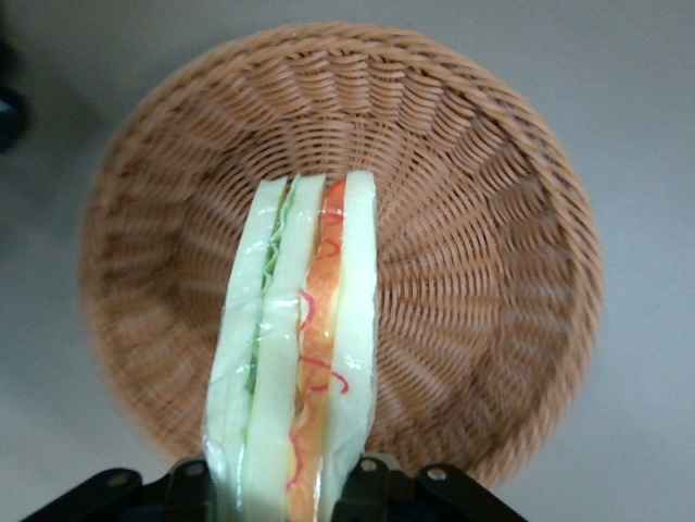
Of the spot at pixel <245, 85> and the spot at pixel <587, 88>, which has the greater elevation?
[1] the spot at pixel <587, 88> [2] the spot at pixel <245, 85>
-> [2] the spot at pixel <245, 85>
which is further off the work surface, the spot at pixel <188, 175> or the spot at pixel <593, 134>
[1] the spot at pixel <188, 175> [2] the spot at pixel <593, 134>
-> [1] the spot at pixel <188, 175>
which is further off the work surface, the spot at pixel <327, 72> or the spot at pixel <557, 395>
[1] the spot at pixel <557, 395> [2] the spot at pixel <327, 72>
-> [1] the spot at pixel <557, 395>
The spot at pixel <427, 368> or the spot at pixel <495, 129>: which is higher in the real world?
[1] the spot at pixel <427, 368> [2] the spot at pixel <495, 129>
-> [2] the spot at pixel <495, 129>
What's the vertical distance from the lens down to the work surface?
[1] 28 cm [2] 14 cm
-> [1] 28 cm
